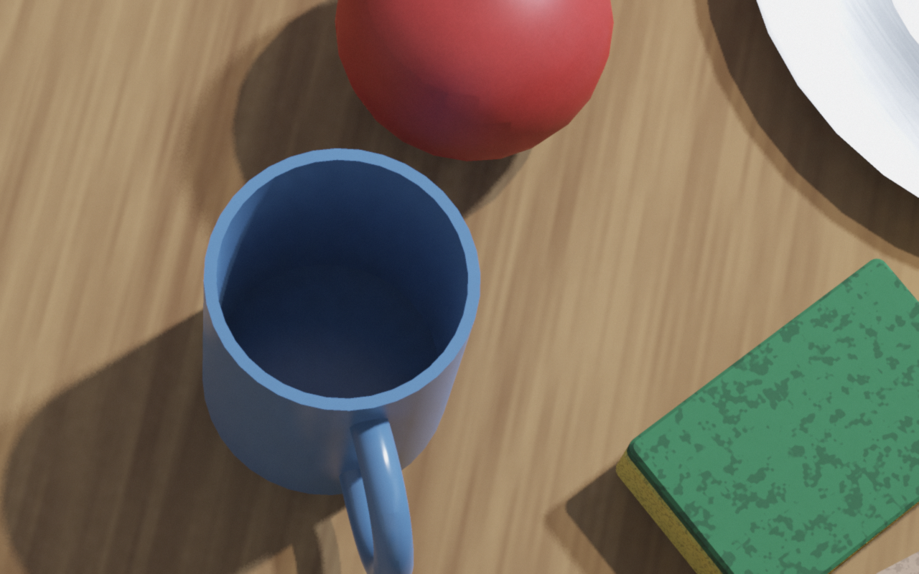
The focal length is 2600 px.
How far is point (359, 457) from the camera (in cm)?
63.0
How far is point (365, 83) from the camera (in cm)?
69.4
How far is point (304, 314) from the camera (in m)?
0.710
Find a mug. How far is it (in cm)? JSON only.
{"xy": [338, 323], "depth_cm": 71.0}
